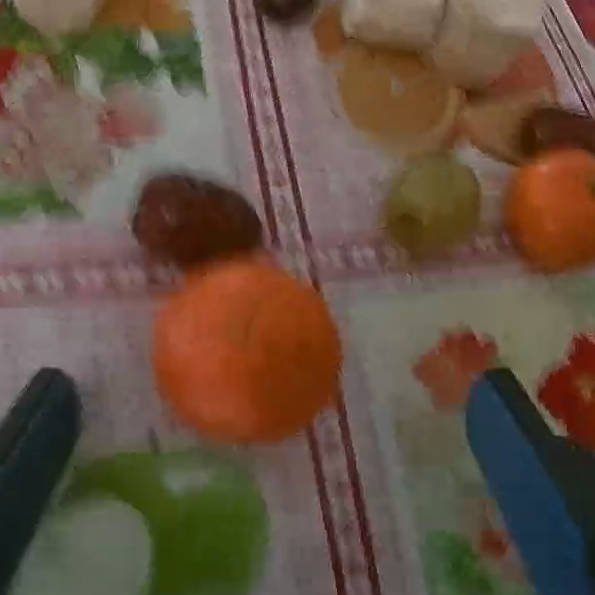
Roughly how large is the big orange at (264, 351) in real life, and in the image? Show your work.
Real size ≈ 3.4 cm
Edge pixels: (154, 351), (341, 351)
Size in the image = 341 − 154 = 187 px
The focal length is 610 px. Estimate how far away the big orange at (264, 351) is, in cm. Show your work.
Depth = focal length × real size ÷ size in the image = 610 × 3.4 ÷ 187 = 11.1 cm
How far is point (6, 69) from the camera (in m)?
0.150
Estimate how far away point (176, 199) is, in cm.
12.6
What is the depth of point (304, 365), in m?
0.105
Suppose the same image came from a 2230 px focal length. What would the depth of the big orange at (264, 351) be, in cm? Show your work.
Depth = focal length × real size ÷ size in the image = 2230 × 3.4 ÷ 187 = 40.5 cm
